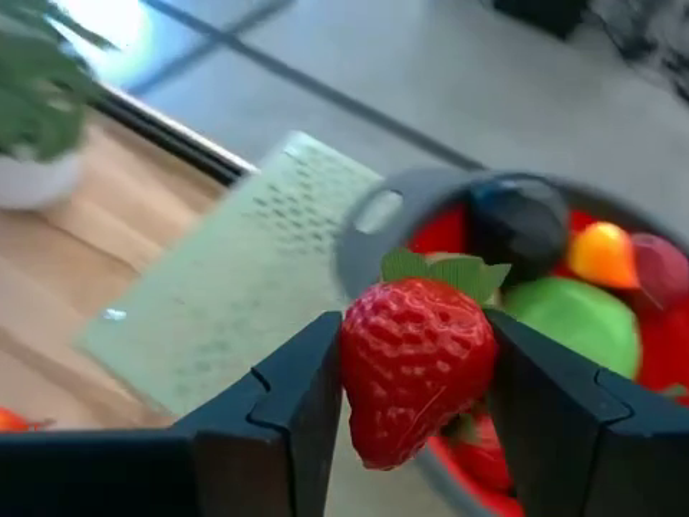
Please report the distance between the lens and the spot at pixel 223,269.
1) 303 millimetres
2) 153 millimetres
1) 303 millimetres
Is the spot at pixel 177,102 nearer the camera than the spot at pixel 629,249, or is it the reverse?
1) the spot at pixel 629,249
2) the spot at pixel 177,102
1) the spot at pixel 629,249
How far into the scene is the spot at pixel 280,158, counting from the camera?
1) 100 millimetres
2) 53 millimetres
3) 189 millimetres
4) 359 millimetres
4) 359 millimetres
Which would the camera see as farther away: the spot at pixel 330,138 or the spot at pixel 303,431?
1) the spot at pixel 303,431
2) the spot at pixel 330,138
2) the spot at pixel 330,138
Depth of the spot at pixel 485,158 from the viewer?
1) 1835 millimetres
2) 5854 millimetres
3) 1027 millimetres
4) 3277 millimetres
1) 1835 millimetres
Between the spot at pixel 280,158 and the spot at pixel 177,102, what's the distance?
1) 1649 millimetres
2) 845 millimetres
1) 1649 millimetres
